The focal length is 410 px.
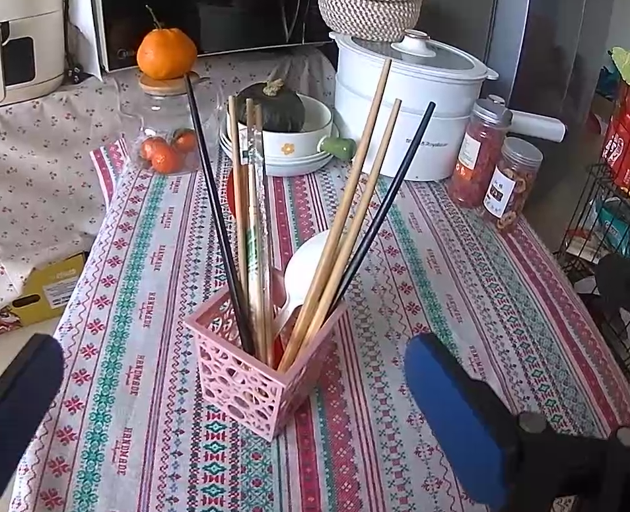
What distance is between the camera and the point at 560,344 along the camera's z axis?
383 millimetres

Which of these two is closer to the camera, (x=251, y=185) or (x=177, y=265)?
(x=251, y=185)

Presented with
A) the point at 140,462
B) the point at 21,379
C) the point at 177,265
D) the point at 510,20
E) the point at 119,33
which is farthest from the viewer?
the point at 510,20

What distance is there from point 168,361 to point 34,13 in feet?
1.78

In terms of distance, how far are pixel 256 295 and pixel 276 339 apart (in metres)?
0.04

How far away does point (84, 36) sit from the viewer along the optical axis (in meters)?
0.49

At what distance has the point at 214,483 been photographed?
25.0 centimetres

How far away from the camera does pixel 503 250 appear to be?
1.632 feet

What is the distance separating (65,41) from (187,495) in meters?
0.67

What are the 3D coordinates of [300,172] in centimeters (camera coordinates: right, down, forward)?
(-1.9, -11.3, 54.2)

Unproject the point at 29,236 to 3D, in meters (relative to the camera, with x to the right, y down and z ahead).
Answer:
(-0.496, -0.027, 0.585)

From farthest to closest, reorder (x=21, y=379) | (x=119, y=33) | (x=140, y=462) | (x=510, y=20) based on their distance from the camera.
(x=510, y=20), (x=119, y=33), (x=140, y=462), (x=21, y=379)

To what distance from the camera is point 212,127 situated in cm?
55.6

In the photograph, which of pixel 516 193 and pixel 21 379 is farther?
pixel 516 193

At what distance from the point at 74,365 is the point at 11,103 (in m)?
0.46

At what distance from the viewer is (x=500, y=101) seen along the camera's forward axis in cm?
58.1

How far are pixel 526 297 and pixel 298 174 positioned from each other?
338mm

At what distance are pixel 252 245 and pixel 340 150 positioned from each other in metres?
0.29

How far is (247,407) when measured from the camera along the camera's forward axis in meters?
0.27

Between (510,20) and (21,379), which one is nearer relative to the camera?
(21,379)

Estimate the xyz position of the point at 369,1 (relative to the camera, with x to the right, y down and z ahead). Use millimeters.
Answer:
(91, -343, 479)

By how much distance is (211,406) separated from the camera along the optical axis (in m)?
0.30

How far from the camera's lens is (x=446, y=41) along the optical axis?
71.2 cm
